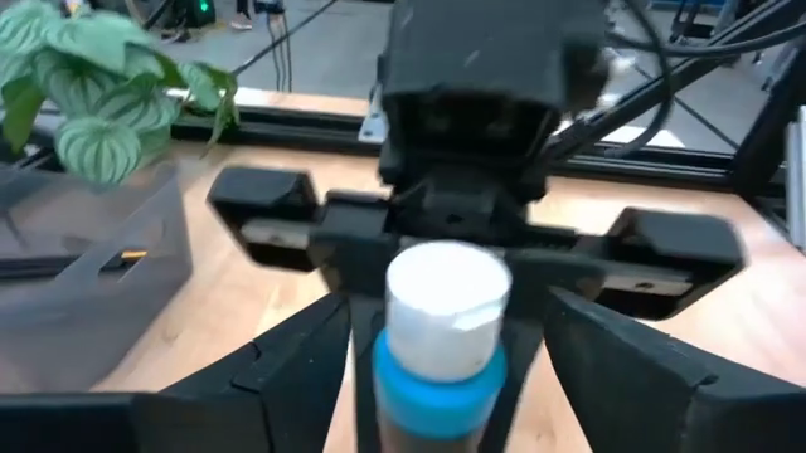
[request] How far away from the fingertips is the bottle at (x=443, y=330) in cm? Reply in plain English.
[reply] 2.8 cm.
